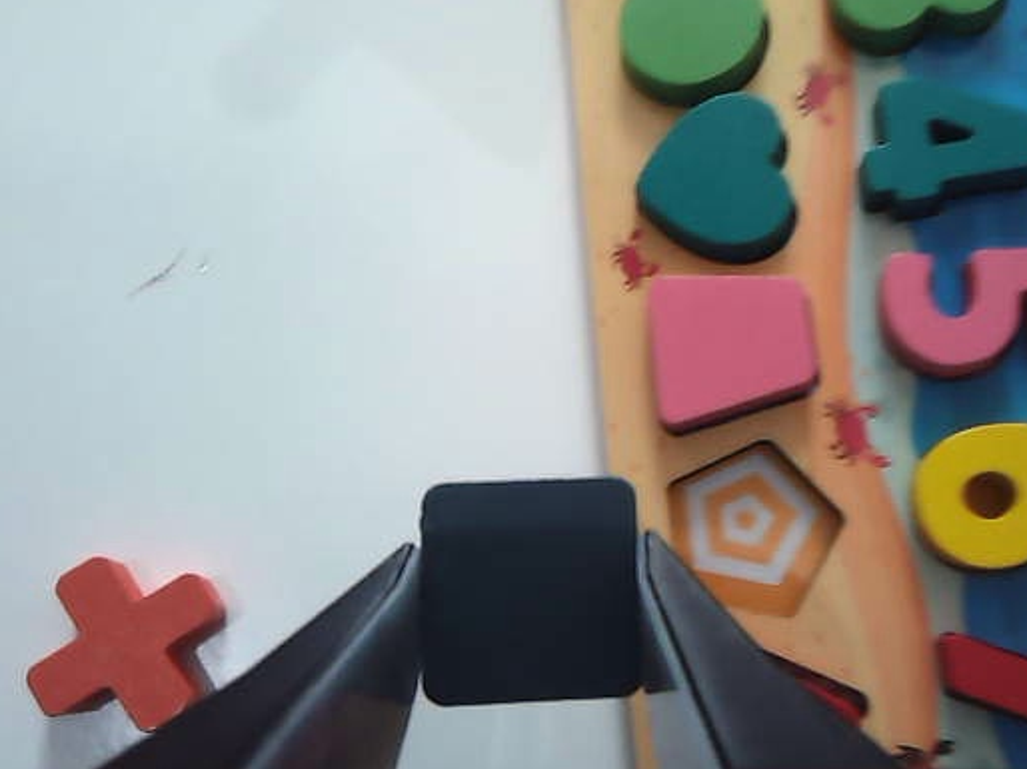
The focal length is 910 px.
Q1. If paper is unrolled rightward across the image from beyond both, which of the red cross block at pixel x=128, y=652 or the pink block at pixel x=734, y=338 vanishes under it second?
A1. the pink block

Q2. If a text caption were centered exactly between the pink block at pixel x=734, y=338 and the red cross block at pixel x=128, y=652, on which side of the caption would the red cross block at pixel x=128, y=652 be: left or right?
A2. left

